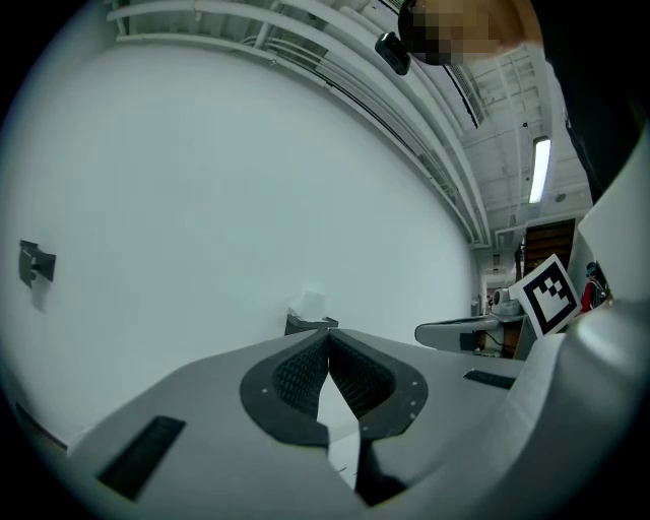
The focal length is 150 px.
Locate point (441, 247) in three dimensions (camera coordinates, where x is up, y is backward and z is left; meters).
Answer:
(0.133, -1.512, -1.314)

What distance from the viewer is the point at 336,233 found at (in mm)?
712

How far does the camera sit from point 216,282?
16.69 inches

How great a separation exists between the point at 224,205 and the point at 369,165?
92.4 centimetres

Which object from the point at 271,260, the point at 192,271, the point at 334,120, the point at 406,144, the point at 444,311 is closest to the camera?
the point at 192,271

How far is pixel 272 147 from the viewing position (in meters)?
0.575

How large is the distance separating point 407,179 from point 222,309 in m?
1.643

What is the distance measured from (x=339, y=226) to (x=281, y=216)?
11.10 inches

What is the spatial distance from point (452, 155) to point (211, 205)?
77.02 inches

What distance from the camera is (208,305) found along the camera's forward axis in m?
0.401

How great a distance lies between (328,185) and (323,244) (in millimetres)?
309

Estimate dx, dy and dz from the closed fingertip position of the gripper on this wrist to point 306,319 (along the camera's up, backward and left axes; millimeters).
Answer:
(-159, -402, 78)

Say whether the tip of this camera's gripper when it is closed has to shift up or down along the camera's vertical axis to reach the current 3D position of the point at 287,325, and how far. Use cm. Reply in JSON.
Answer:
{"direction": "down", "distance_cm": 18.9}

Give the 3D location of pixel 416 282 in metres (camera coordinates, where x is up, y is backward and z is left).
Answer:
(-0.189, -1.094, -0.710)

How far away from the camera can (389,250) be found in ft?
3.044

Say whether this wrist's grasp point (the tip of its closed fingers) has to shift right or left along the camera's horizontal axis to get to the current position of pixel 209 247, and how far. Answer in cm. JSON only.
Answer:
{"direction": "left", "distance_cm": 38.1}

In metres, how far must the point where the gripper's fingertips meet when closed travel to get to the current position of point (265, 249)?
0.481

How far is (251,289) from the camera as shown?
0.482 metres

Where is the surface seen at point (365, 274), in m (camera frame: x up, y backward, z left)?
(-0.083, -0.781, -0.202)

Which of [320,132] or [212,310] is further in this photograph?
[320,132]

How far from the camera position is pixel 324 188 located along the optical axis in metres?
0.705

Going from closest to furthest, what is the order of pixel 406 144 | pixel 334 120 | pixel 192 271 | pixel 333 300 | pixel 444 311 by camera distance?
1. pixel 192 271
2. pixel 333 300
3. pixel 334 120
4. pixel 406 144
5. pixel 444 311

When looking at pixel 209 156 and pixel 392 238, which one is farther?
pixel 392 238

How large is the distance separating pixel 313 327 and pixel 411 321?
2.877ft

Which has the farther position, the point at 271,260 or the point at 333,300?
the point at 333,300

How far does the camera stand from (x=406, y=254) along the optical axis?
3.431ft

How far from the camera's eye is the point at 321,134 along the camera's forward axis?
2.434 ft
